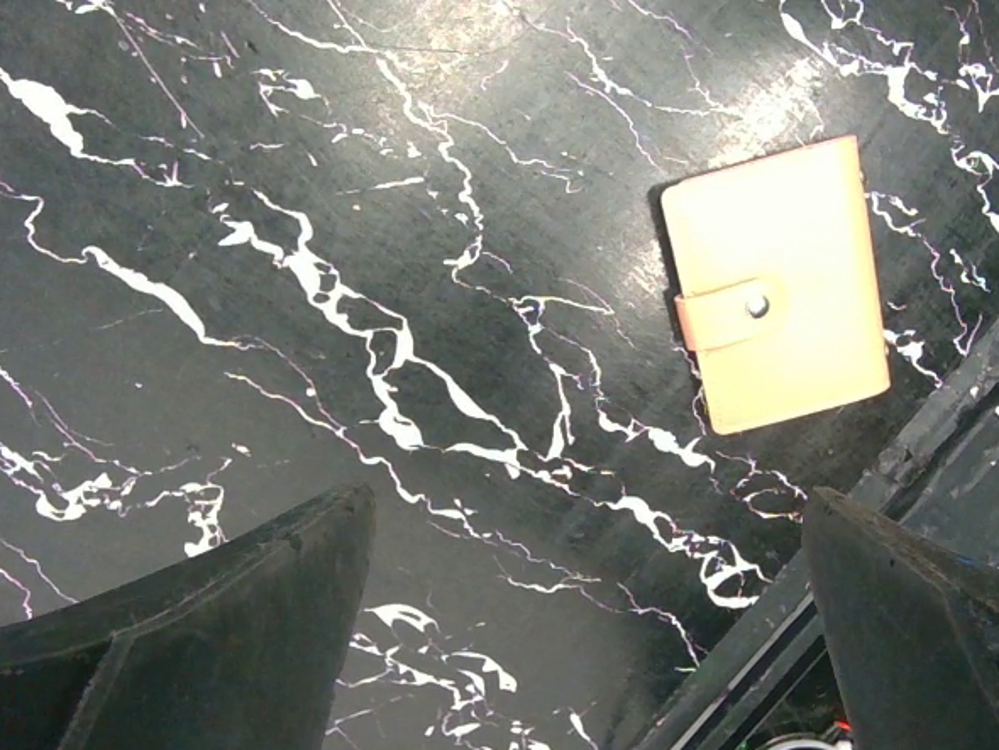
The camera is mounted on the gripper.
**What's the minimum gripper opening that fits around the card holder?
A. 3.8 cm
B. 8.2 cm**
B. 8.2 cm

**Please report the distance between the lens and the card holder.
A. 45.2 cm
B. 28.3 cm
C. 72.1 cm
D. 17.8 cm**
B. 28.3 cm

